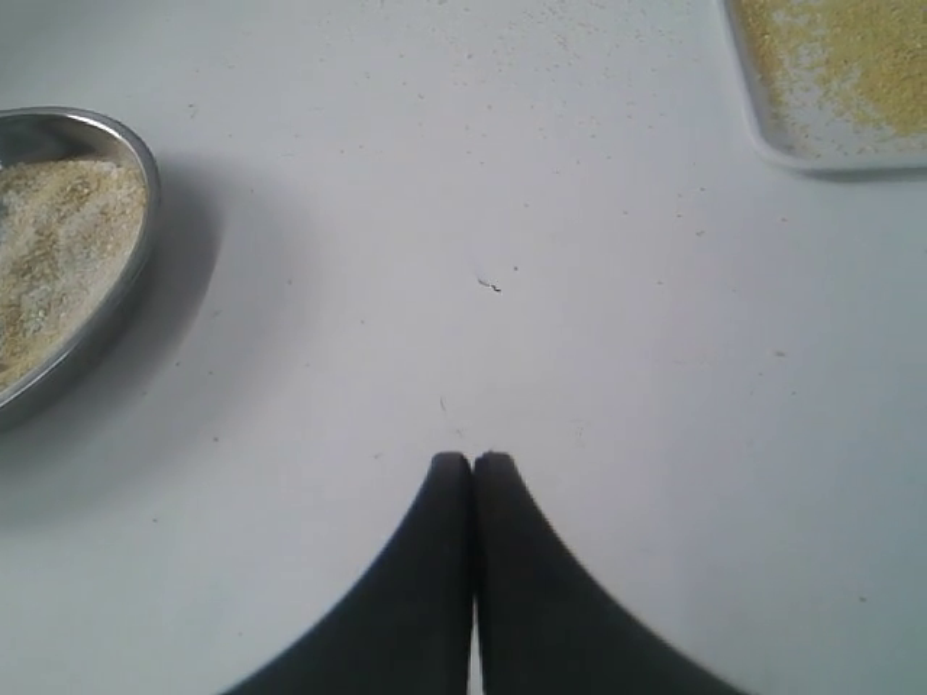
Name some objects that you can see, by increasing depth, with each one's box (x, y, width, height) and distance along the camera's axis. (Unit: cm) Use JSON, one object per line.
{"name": "white rectangular tray", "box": [717, 0, 210, 174], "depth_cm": 38.5}
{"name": "yellow granular material", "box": [736, 0, 191, 138], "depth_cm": 40.9}
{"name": "brown granular material", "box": [0, 161, 146, 231], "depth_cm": 41.0}
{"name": "round metal bowl", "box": [0, 107, 161, 323], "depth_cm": 43.9}

